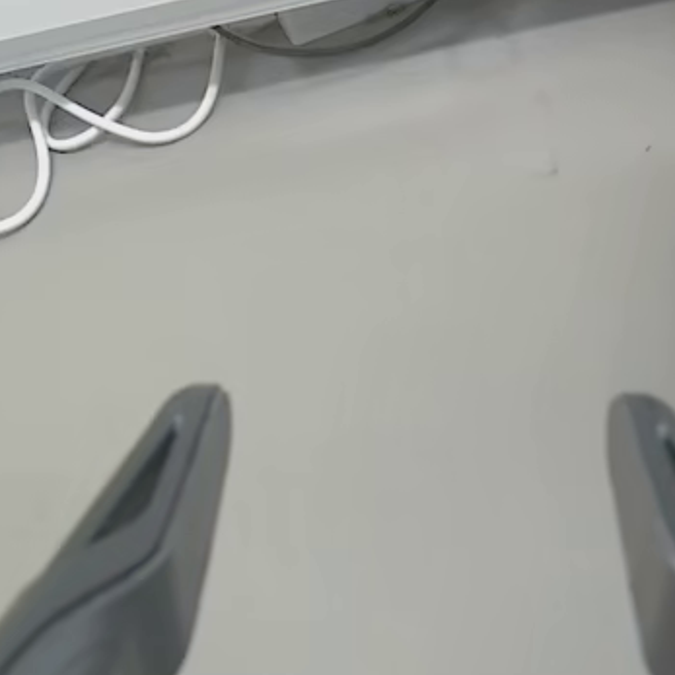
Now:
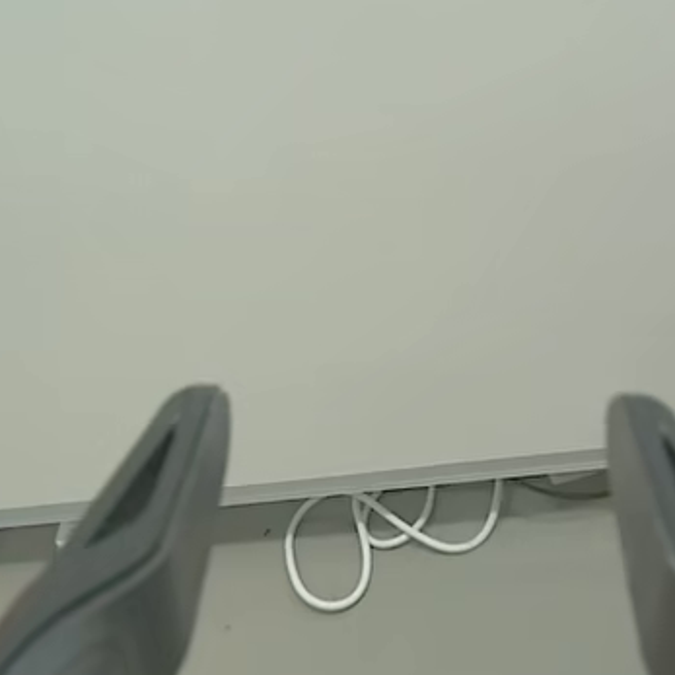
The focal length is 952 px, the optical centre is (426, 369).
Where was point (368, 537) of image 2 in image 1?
[47, 139]
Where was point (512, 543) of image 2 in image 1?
[240, 126]
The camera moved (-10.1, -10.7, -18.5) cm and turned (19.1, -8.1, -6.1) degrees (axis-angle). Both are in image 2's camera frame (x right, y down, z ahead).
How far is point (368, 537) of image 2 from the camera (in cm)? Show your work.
Match in image 1: (47, 139)
Lens distortion: small
Corrected for the turn = (47, 139) rotated by (-19.1, 8.1, 6.1) degrees = (213, 434)
Disparity in x = 213 - 368 = -155 px
Pixels from centre = 213 - 426 = -213 px
Depth = (focal length · move right - pixels from centre · move ahead) / disparity = (952 · (-10.1) - (-213) · (-18.5)) / (-155) = (-9615.2 - 3940.5) / (-155) = -13555.7 / (-155) = 87.5 cm
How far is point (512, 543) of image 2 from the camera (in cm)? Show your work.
Match in image 1: (240, 126)
Lens distortion: small
Corrected for the turn = (240, 126) rotated by (-19.1, 8.1, 6.1) degrees = (390, 439)
Disparity in x = 390 - 512 = -122 px
Pixels from centre = 390 - 426 = -36 px
Depth = (focal length · move right - pixels from centre · move ahead) / disparity = (952 · (-10.1) - (-36) · (-18.5)) / (-122) = (-9615.2 - 666) / (-122) = -10281.2 / (-122) = 84.3 cm
